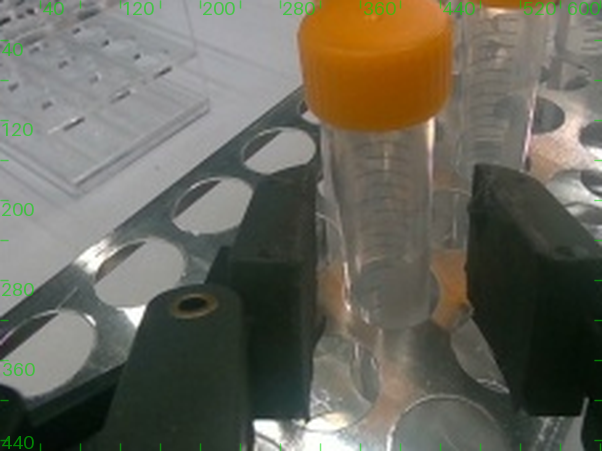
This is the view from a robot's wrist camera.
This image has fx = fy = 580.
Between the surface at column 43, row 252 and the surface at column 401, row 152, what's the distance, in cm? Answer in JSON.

{"result_cm": 19.5}

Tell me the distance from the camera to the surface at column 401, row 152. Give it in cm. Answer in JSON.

{"result_cm": 7.6}

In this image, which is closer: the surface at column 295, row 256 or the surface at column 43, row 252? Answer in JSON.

{"result": "surface at column 295, row 256"}

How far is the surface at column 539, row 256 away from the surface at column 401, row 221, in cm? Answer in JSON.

{"result_cm": 2.2}

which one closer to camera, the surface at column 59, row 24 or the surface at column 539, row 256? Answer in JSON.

{"result": "surface at column 539, row 256"}

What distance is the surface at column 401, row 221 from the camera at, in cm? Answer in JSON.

{"result_cm": 8.6}

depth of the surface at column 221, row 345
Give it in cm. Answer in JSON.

{"result_cm": 6.5}

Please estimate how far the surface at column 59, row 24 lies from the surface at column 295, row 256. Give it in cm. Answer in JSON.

{"result_cm": 18.4}

